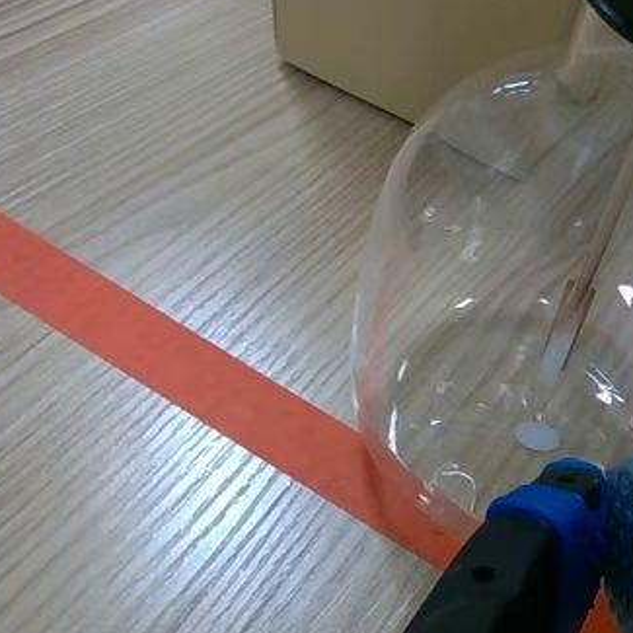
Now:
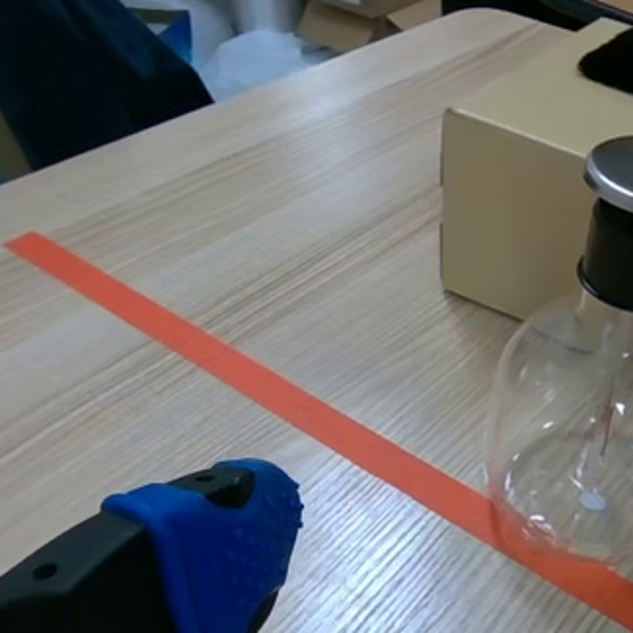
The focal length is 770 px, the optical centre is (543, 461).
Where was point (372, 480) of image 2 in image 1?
[147, 397]
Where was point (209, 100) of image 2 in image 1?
out of view
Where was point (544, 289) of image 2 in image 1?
[450, 70]
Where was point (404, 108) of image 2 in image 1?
out of view
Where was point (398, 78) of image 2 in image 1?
out of view
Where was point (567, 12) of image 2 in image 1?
out of view
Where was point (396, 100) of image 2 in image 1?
out of view
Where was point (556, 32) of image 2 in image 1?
out of view
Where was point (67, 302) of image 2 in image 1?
out of view
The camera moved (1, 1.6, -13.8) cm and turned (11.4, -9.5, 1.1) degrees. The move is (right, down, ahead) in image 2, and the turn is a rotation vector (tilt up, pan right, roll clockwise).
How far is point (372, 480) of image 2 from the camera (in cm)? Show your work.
Same point in image 1: (147, 397)
Lens distortion: small
With the camera's turn undone = (147, 397) rotated by (-11.4, 9.5, -1.1) degrees = (296, 556)
Disparity in x = 296 - 372 = -76 px
Pixels from centre = 296 - 543 = -247 px
Depth = (focal length * move right - pixels from centre * move ahead) / disparity = (770 * 1 - (-247) * (-13.8)) / (-76) = (770 - 3408.6) / (-76) = -2638.6 / (-76) = 34.7 cm
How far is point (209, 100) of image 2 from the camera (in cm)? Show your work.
Same point in image 1: out of view, so can't triangulate
Depth ≈ 68.0 cm
